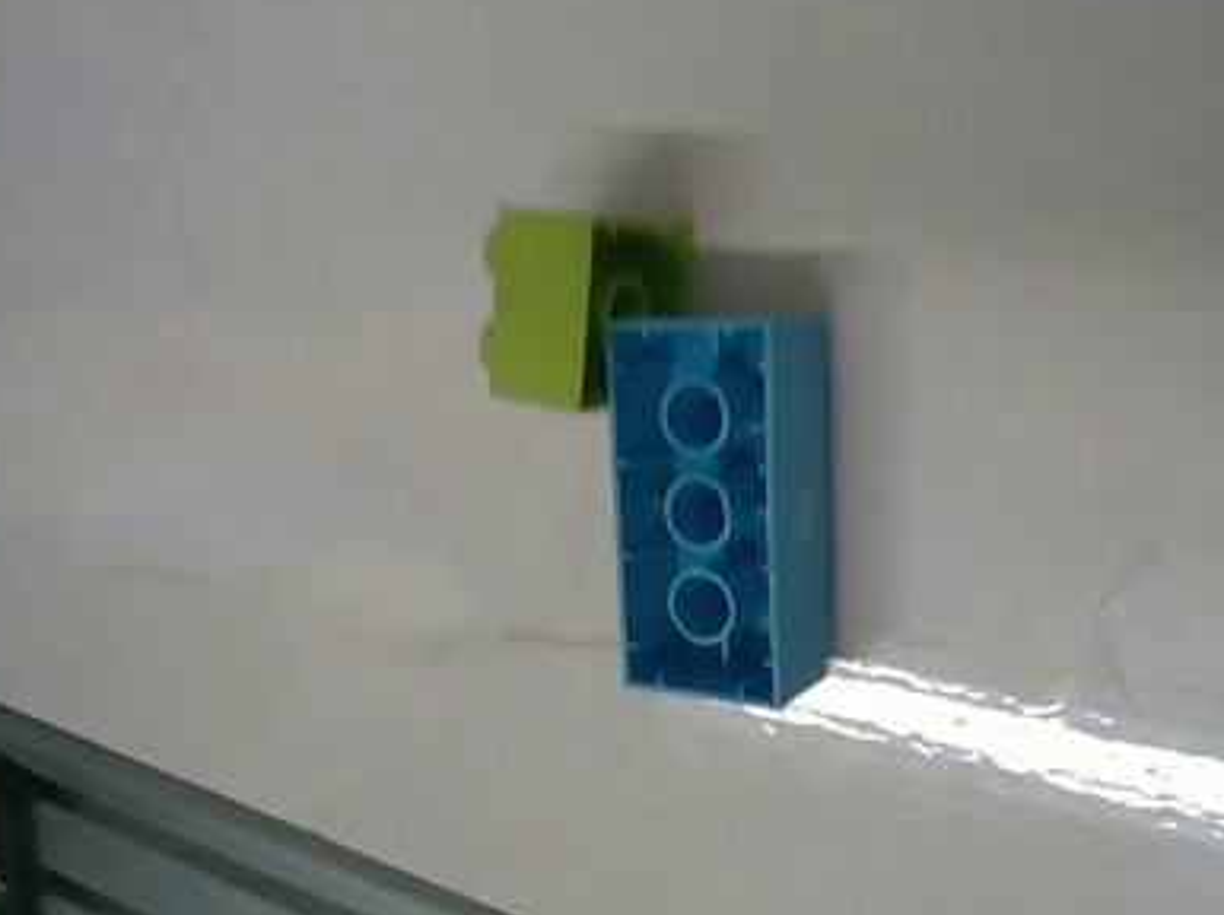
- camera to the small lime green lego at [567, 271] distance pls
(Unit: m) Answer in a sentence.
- The depth of the small lime green lego at [567, 271] is 0.202 m.
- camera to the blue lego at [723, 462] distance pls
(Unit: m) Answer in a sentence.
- The depth of the blue lego at [723, 462] is 0.210 m.
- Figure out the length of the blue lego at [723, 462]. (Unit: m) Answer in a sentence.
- The length of the blue lego at [723, 462] is about 0.062 m.
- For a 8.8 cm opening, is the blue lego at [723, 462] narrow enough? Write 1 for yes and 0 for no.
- 1
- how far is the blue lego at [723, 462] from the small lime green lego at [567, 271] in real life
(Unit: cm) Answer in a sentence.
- Taking depth into account, the small lime green lego at [567, 271] and the blue lego at [723, 462] are 4.0 cm apart.
